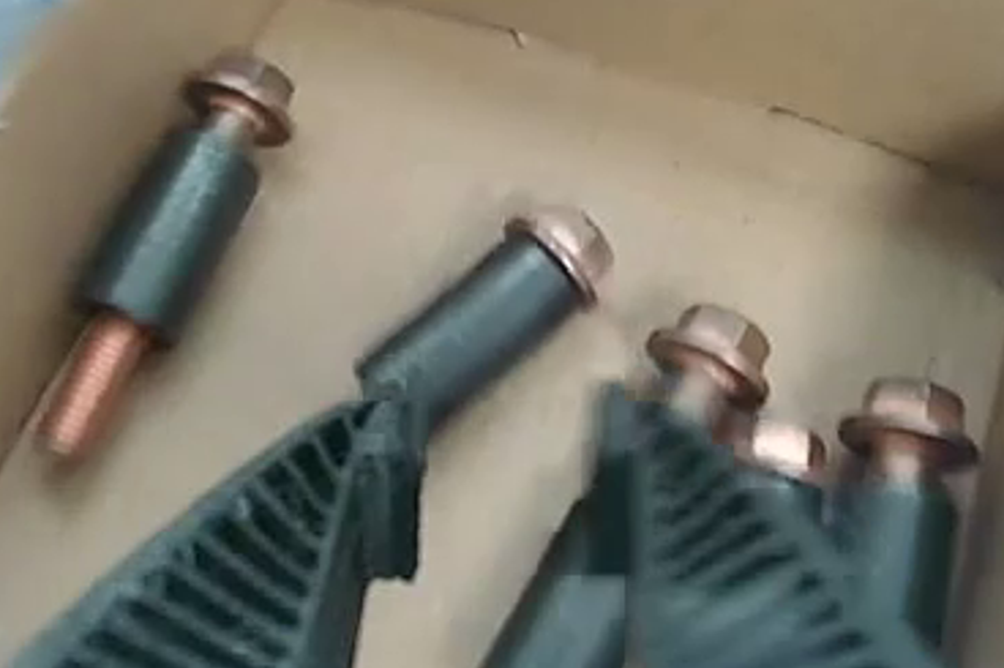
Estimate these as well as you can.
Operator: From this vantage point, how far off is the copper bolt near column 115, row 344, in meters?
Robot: 0.196 meters.
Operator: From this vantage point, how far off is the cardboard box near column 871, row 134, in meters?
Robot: 0.223 meters.
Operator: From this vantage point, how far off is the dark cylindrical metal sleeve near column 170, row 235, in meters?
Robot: 0.200 meters.
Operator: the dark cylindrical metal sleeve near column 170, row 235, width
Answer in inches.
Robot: 0.7 inches.
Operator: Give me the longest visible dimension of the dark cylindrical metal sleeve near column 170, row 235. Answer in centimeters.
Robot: 3.4 centimeters.
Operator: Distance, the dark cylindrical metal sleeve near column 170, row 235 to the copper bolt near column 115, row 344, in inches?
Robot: 0.8 inches.
